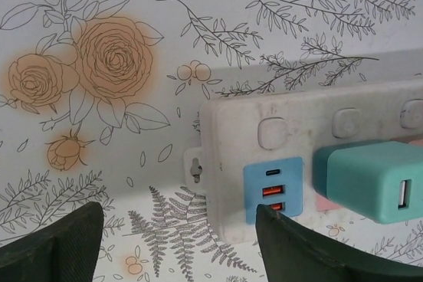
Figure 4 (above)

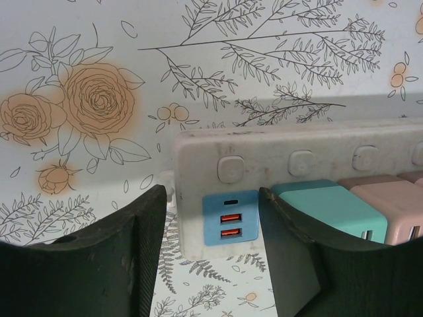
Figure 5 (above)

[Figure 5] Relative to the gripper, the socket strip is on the right.
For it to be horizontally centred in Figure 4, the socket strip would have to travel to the left.
